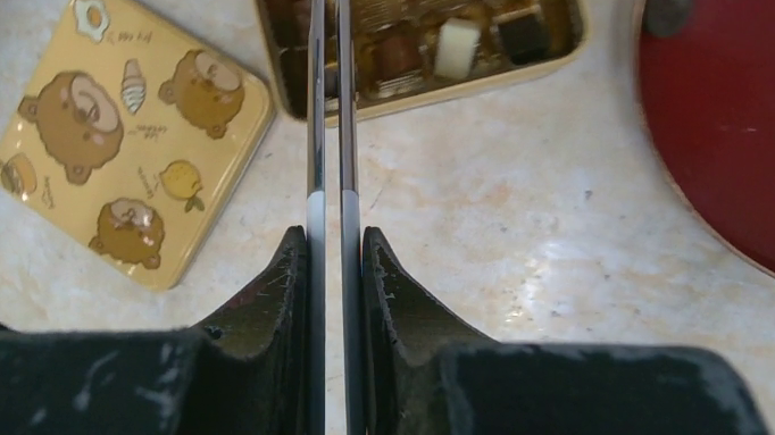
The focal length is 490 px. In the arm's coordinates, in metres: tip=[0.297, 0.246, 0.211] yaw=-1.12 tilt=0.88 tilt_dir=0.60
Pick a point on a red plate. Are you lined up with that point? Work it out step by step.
Red plate: at (738, 78)
Where the gripper would land if lowered vertically: (397, 199)
Error right in the picture ≈ 0.210 m
Error up in the picture ≈ 0.077 m
Picture right, in the arm's axes = (cos(yaw), sin(yaw)) = (cos(-1.12), sin(-1.12)) = (0.436, -0.900)
Picture up, in the arm's axes = (-sin(yaw), cos(yaw)) = (0.900, 0.436)
Move = error right × picture right + error up × picture up = 0.210 × (0.436, -0.900) + 0.077 × (0.900, 0.436) = (0.161, -0.155) m
New position = tip + move = (0.297, 0.246) + (0.161, -0.155) = (0.458, 0.091) m
Length of the move = √(0.161² + (-0.155)²) = 0.223 m
Lined up (within 0.02 m)? 0.223 ≥ 0.02, so no
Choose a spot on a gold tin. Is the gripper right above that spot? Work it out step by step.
Gold tin: at (142, 118)
Where the gripper would land if lowered vertically: (397, 199)
Error right in the picture ≈ -0.188 m
Error up in the picture ≈ 0.058 m
Picture right, in the arm's axes = (cos(yaw), sin(yaw)) = (cos(-1.12), sin(-1.12)) = (0.436, -0.900)
Picture up, in the arm's axes = (-sin(yaw), cos(yaw)) = (0.900, 0.436)
Move = error right × picture right + error up × picture up = -0.188 × (0.436, -0.900) + 0.058 × (0.900, 0.436) = (-0.030, 0.194) m
New position = tip + move = (0.297, 0.246) + (-0.030, 0.194) = (0.267, 0.440) m
Length of the move = √((-0.030)² + 0.194²) = 0.196 m
Lined up (within 0.02 m)? 0.196 ≥ 0.02, so no
